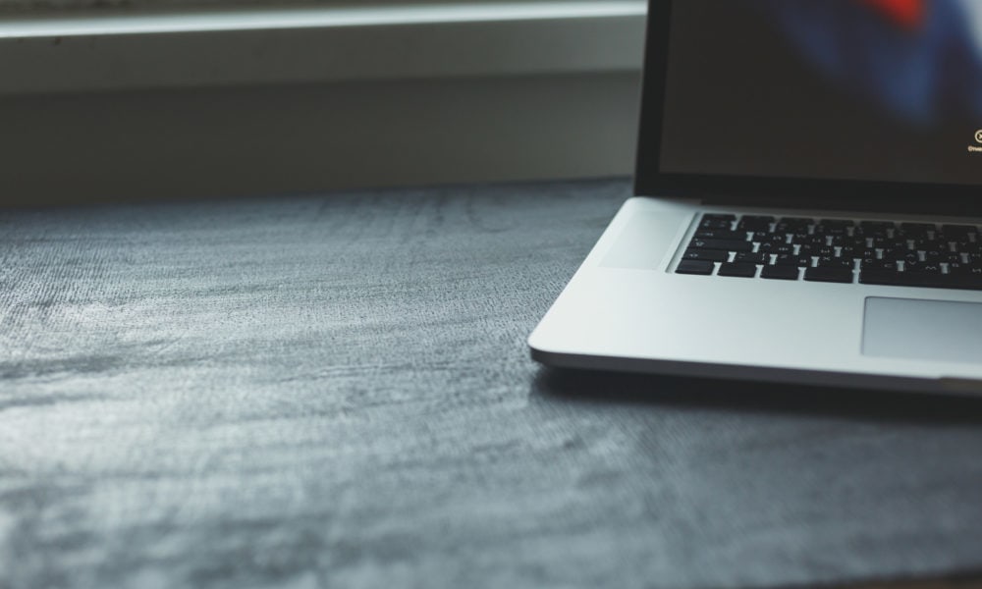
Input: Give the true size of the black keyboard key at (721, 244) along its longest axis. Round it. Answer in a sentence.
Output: I'd guess 3 centimetres.
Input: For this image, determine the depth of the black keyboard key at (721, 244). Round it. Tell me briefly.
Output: Roughly 73 centimetres.
